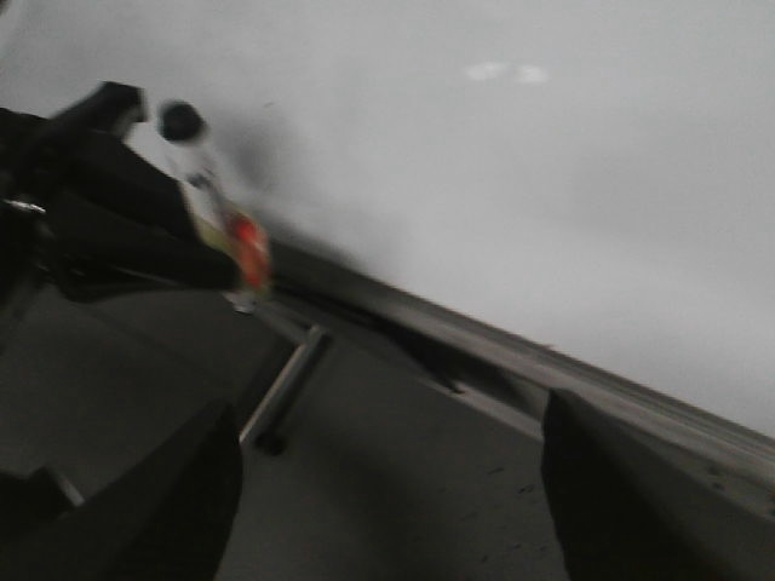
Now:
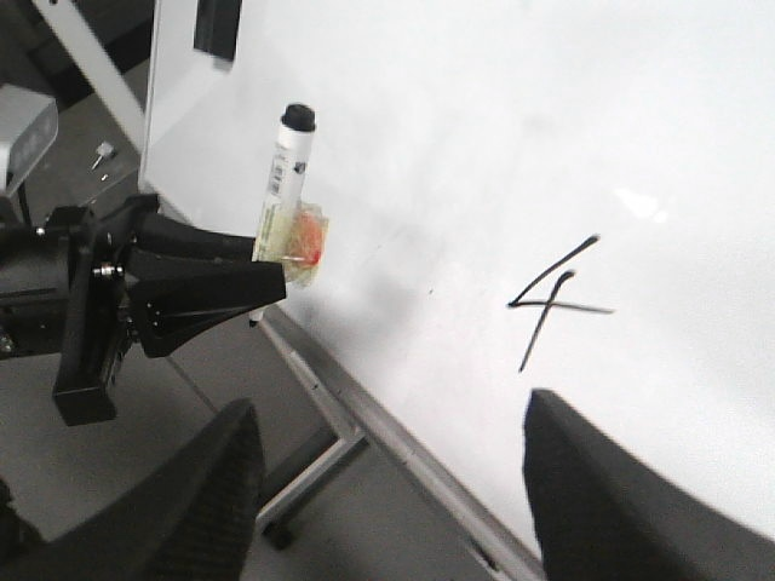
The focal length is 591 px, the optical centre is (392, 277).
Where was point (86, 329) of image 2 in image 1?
moved
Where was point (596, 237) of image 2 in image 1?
out of view
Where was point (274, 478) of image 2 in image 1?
[250, 395]
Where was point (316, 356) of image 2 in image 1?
hidden
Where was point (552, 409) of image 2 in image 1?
on the gripper
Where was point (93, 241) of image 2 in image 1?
moved
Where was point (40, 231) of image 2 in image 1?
moved
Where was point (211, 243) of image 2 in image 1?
moved
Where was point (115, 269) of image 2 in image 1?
moved
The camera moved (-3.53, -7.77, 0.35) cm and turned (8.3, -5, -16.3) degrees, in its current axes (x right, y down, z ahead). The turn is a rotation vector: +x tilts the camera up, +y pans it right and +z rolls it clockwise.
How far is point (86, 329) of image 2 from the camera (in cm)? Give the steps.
Same point in image 1: it moved, so can't triangulate
Depth ≈ 24.3 cm
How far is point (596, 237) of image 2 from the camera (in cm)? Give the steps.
Same point in image 1: out of view, so can't triangulate
Depth ≈ 26.8 cm
